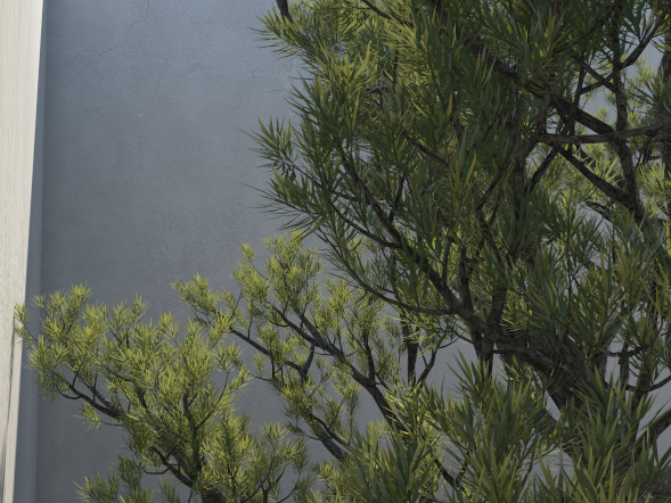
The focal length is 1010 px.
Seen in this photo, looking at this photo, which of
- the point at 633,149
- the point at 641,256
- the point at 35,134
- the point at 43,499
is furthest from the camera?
the point at 43,499

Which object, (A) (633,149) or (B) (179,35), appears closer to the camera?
(A) (633,149)

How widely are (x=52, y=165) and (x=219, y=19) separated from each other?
965 millimetres

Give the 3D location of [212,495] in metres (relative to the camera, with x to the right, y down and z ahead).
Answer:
(-0.19, 0.37, 1.55)

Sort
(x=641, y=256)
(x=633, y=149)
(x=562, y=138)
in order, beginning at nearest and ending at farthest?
(x=562, y=138), (x=641, y=256), (x=633, y=149)

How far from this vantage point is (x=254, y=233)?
450 cm

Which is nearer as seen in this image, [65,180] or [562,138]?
[562,138]

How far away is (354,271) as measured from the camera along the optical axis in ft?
2.22

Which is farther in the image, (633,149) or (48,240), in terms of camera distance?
(48,240)

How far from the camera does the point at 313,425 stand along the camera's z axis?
1.89 metres

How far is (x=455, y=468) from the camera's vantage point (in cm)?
472

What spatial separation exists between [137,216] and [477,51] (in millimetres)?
3822

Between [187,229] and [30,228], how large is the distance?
1906mm

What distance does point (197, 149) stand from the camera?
444 cm

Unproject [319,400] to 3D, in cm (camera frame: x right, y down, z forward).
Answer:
(-7, 67, 456)

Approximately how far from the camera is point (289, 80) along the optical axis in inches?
179

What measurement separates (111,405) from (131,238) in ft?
9.08

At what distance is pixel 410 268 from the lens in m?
0.65

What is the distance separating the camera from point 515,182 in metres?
0.65

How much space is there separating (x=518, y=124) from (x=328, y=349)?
3.89 feet

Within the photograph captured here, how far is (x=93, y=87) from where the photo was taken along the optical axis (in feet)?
14.2

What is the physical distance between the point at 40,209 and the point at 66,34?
2.97ft

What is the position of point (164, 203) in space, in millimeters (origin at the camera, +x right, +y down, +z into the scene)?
(-738, -210, 4399)
